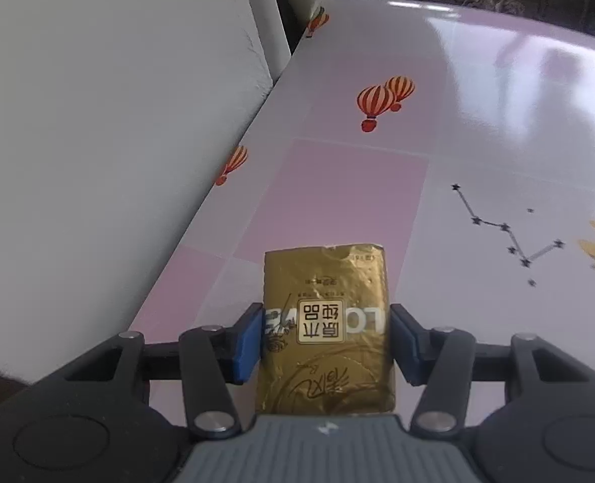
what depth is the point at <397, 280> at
around 204 millimetres
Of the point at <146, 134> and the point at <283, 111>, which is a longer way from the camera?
the point at <283, 111>
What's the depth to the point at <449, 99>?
around 262 millimetres
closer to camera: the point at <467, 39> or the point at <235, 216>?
the point at <235, 216>
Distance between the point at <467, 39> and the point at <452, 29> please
around 22 millimetres
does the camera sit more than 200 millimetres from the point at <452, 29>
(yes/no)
yes
